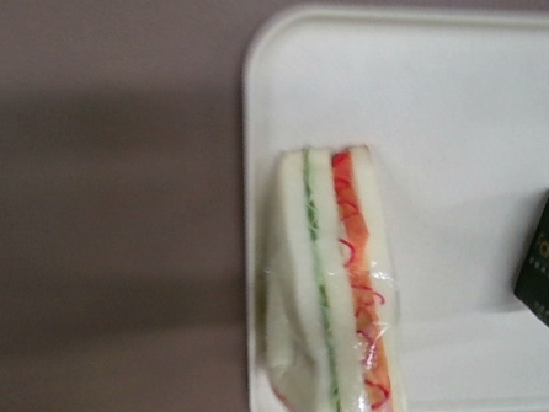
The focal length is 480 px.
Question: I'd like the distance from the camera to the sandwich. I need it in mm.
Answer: ~228mm.

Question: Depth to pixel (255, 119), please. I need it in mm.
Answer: ~264mm.

